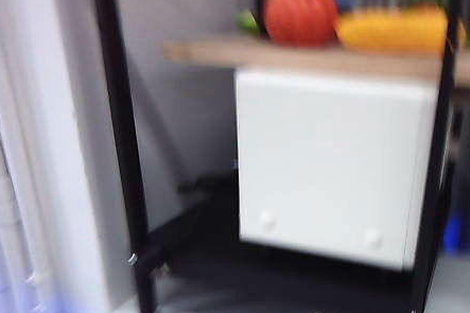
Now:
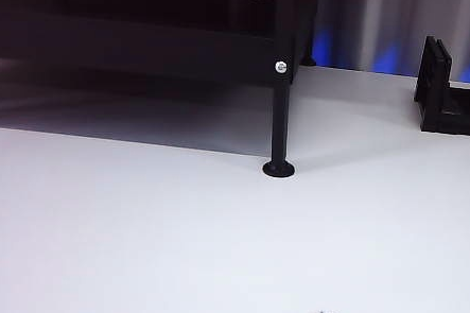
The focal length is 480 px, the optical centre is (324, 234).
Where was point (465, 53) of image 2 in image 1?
out of view
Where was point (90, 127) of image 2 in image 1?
out of view
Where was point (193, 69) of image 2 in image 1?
[351, 310]
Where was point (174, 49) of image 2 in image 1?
[340, 298]
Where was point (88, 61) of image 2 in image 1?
[283, 298]
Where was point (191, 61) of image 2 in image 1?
[350, 305]
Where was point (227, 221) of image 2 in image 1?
out of view
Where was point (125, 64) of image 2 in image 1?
[306, 302]
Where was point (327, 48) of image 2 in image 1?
[456, 241]
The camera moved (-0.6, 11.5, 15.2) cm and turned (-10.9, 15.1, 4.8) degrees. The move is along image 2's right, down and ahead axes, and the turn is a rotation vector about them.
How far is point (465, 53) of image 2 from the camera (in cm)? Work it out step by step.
Same point in image 1: out of view, so can't triangulate
Depth by eye: about 70.8 cm
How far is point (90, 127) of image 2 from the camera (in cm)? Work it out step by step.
Same point in image 1: out of view, so can't triangulate
Depth by eye: about 47.5 cm
